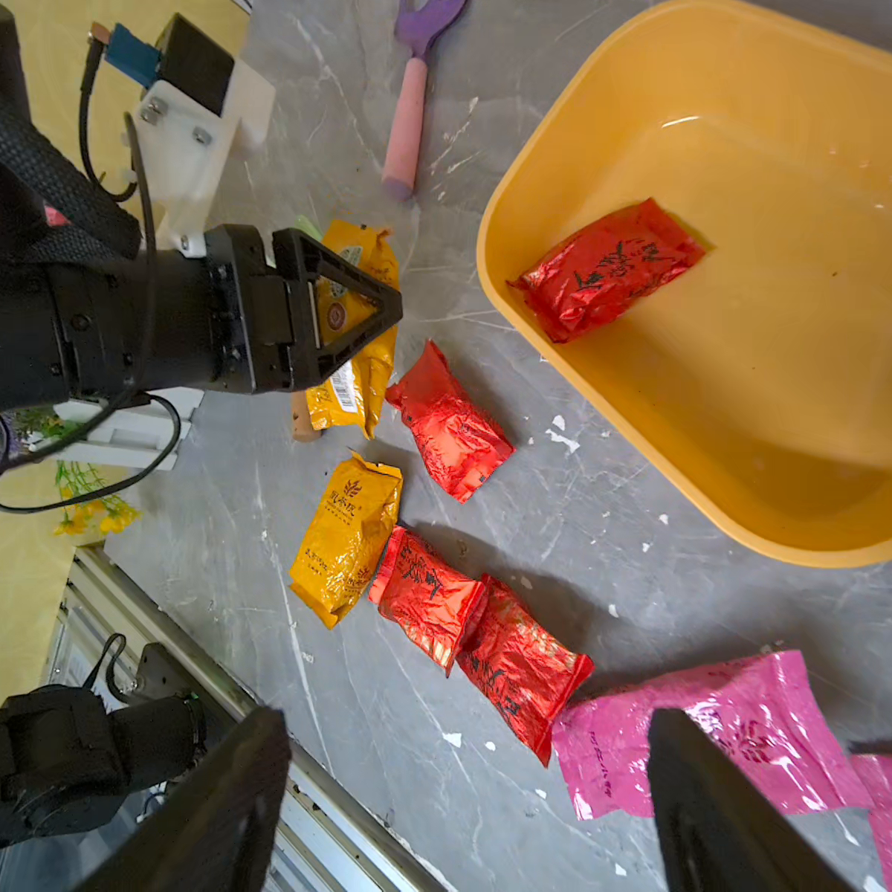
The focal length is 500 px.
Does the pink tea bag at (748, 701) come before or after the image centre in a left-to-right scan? after
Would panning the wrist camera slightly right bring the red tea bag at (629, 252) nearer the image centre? yes
